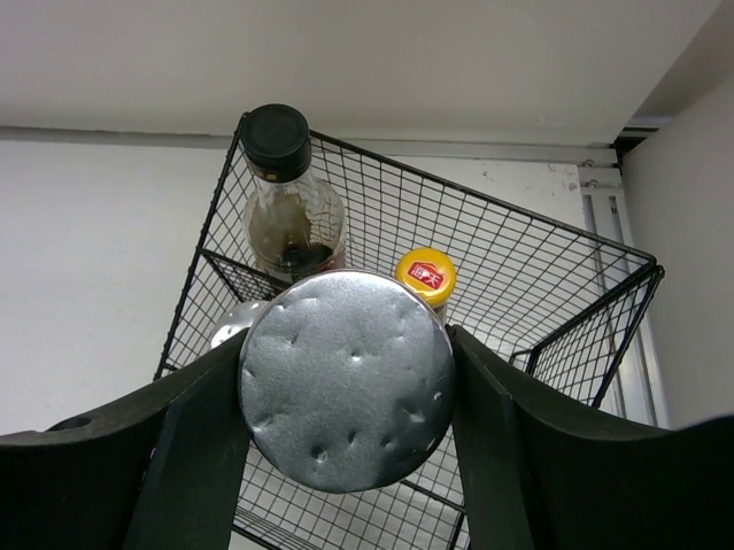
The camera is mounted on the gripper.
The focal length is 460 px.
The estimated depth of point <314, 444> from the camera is 4 in.
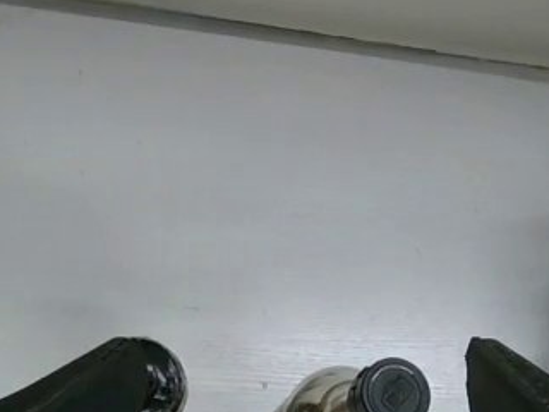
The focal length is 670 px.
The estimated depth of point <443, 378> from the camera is 21 in.
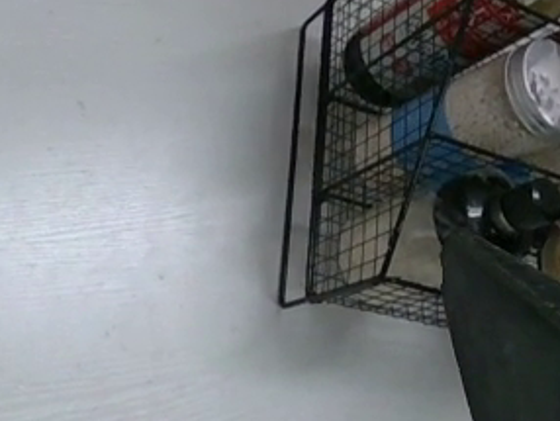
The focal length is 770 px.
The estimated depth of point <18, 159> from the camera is 18 in.
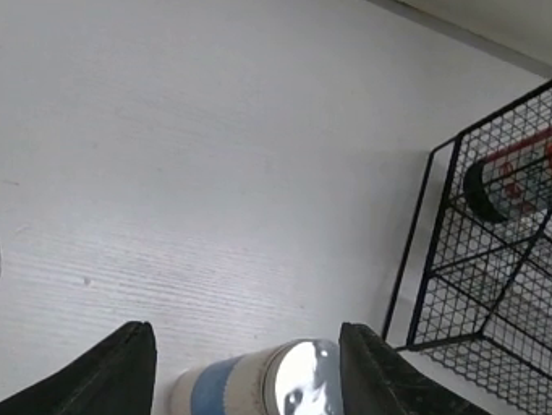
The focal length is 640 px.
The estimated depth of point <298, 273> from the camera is 20 in.
